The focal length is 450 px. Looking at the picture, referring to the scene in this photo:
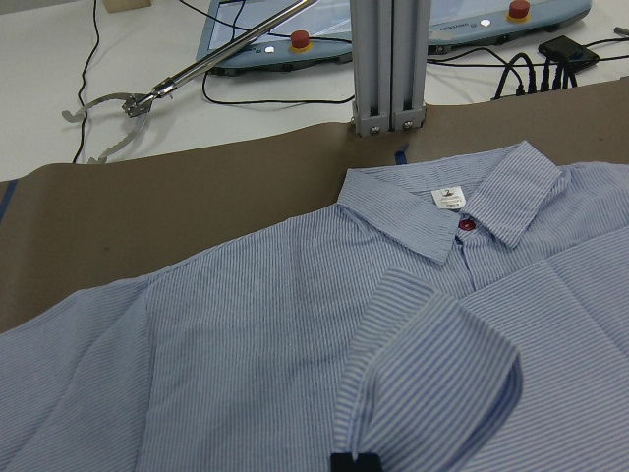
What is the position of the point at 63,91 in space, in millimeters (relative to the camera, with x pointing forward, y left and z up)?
(775, 431, 244)

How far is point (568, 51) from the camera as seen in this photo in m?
0.66

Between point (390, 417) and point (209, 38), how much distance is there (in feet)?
2.45

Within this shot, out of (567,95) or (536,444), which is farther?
(567,95)

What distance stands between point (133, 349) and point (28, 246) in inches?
6.61

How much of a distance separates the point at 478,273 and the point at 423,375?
0.19 meters

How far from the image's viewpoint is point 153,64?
795mm

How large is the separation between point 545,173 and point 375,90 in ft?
0.54

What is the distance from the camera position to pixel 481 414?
16.6cm

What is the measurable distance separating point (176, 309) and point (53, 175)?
0.763 ft

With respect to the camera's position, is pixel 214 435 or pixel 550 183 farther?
pixel 550 183

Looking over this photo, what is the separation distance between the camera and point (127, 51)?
0.83 m

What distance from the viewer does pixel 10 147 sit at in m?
0.70

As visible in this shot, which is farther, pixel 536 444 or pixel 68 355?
pixel 68 355

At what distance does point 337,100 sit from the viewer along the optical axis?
26.51 inches

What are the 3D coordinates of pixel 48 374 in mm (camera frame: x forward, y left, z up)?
(337, 199, -104)

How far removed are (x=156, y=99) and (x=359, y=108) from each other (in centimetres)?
43.0

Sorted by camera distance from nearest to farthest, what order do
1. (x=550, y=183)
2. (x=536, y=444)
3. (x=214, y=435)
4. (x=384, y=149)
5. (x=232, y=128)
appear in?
1. (x=536, y=444)
2. (x=214, y=435)
3. (x=550, y=183)
4. (x=384, y=149)
5. (x=232, y=128)

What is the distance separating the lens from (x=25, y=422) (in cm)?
31.7

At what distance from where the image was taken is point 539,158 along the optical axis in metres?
0.40

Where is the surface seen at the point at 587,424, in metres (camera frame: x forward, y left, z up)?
(0.275, -0.165, -0.115)

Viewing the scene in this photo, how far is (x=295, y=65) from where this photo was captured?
2.352 feet

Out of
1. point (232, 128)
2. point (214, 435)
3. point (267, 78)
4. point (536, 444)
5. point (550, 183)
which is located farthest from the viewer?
point (267, 78)
